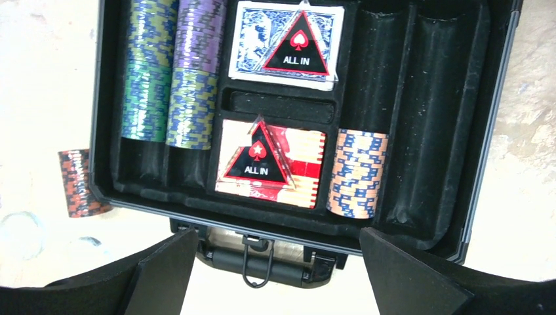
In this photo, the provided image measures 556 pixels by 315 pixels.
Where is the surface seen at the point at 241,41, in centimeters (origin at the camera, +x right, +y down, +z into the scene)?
(-3.6, -10.3, 24.5)

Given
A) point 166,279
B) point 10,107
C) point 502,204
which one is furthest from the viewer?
point 10,107

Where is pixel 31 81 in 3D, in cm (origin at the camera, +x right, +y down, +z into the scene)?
(-28.3, -8.9, 31.6)

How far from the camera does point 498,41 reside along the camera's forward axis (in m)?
0.195

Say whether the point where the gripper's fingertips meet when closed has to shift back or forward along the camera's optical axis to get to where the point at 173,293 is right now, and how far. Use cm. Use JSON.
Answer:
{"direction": "back", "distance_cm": 3.6}

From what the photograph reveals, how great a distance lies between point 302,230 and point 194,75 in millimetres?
157

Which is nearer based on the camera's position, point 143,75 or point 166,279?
point 166,279

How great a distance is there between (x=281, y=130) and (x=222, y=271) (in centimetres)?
16.4

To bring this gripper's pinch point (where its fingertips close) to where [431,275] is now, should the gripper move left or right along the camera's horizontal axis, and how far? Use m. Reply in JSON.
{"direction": "right", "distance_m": 0.043}

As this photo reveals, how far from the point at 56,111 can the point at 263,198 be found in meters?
0.259

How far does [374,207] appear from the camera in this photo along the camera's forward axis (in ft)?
0.742

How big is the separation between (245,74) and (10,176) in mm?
317

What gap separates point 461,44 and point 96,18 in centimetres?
34.9

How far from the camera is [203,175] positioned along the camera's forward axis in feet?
0.918

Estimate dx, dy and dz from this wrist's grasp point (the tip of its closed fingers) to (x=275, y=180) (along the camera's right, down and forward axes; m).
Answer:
(-0.004, -0.019, 0.096)

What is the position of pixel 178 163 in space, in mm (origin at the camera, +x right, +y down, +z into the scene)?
(-101, 3, 275)

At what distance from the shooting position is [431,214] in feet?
0.760

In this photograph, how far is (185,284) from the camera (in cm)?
12.6

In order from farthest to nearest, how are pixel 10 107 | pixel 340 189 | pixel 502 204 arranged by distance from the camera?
pixel 10 107, pixel 502 204, pixel 340 189

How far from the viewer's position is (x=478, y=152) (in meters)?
0.201

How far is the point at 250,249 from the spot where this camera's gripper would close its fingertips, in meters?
0.141

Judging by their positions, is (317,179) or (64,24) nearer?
(317,179)

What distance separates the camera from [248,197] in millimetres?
255

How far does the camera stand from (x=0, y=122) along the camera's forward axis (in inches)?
12.93

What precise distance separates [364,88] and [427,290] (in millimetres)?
197

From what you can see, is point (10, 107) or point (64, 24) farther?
point (10, 107)

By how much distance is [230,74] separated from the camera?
0.819 ft
